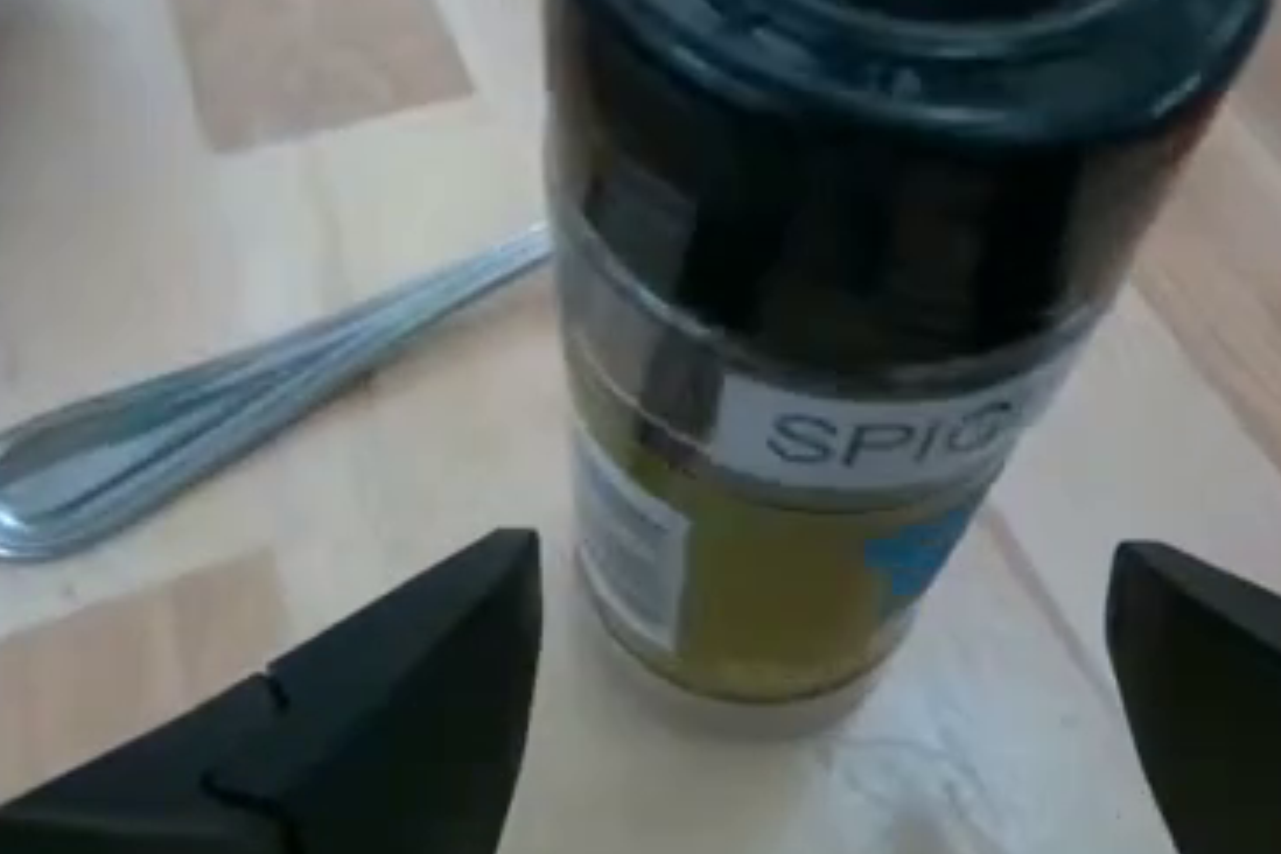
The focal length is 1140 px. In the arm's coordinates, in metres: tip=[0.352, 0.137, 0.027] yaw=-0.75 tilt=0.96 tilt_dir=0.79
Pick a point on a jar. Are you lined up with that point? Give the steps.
Jar: pixel (946, 36)
Spot straight below the gripper: (836, 581)
Offset right in the image ~ -0.002 m
Offset up in the image ~ 0.002 m
Image right, in the arm's axes = (cos(yaw), sin(yaw)) = (cos(-0.75), sin(-0.75)) = (0.732, -0.682)
Image up, in the arm's axes = (-sin(yaw), cos(yaw)) = (0.682, 0.732)
Move = offset right * image right + offset up * image up = -0.002 * (0.732, -0.682) + 0.002 * (0.682, 0.732) = (0.000, 0.003) m
New position = tip + move = (0.352, 0.137) + (0.000, 0.003) = (0.352, 0.140) m
Length of the move = sqrt(0.000**2 + 0.003**2) = 0.003 m
Lined up (within 0.02 m)? 0.003 < 0.02, so yes
